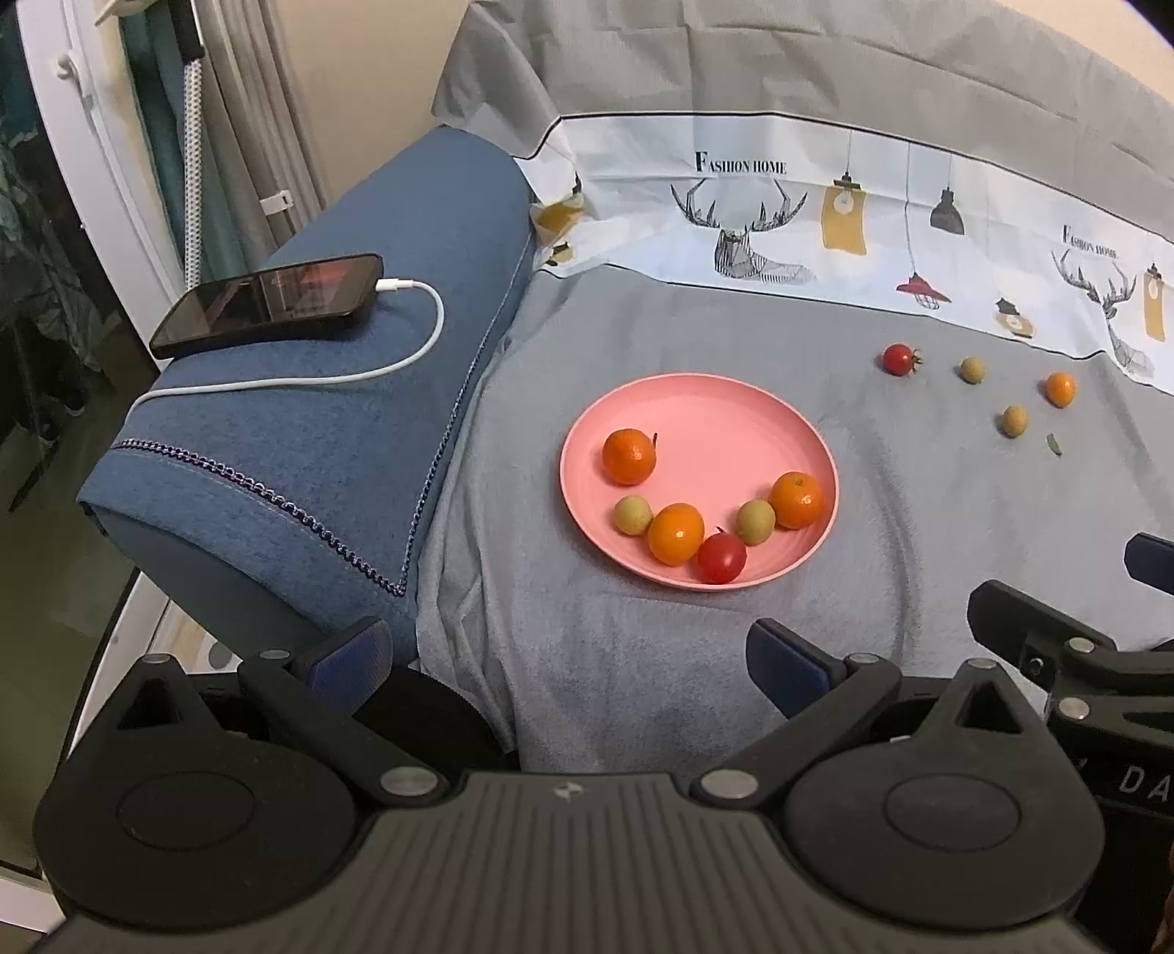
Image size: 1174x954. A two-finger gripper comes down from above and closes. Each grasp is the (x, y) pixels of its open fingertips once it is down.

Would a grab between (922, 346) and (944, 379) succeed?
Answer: No

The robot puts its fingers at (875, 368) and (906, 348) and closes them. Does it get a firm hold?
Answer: Yes

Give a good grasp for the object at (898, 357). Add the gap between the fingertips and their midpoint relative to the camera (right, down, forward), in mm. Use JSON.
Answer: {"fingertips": [[878, 352], [926, 371]], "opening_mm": 55, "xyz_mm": [331, -130, 466]}

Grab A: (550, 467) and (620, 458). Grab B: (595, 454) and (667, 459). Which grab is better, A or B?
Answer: B

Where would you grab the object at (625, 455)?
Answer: [[588, 460], [668, 459]]

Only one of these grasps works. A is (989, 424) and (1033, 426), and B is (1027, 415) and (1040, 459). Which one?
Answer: A

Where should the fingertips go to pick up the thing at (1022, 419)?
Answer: [[992, 412], [1029, 441]]

